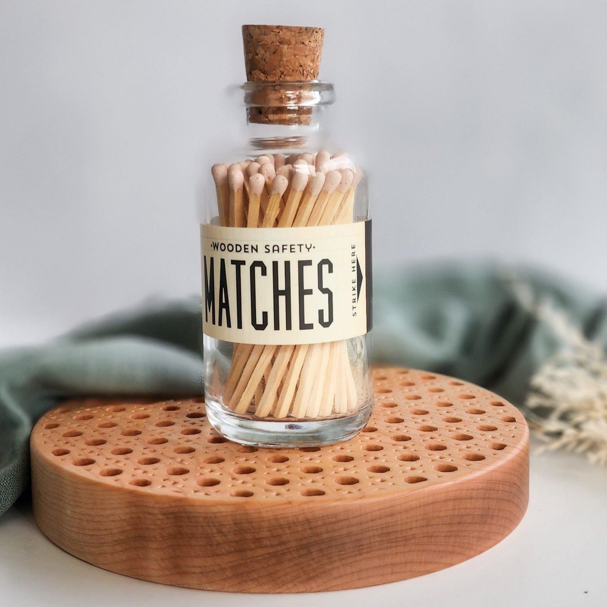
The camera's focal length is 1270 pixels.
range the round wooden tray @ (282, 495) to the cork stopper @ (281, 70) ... 8.7 cm
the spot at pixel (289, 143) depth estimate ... 27.1 cm
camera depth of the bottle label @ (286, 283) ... 26.0 cm
